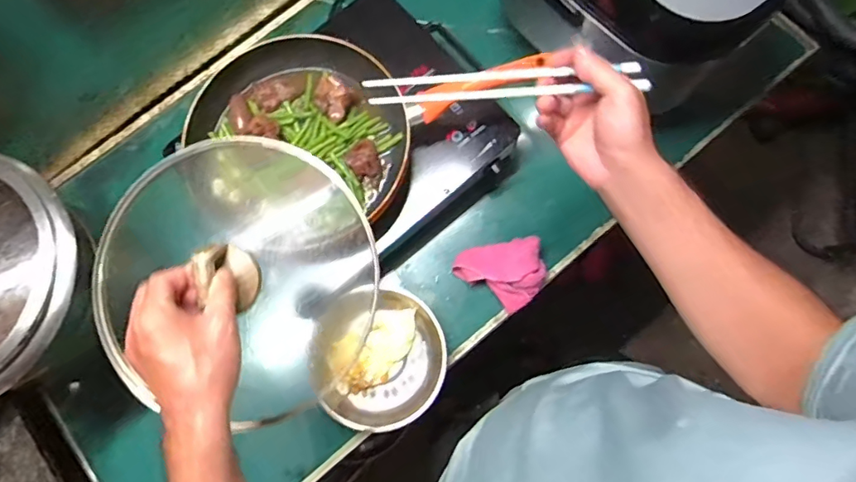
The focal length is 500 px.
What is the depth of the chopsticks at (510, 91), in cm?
44.8
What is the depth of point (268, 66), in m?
0.618
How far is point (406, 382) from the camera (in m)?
0.643
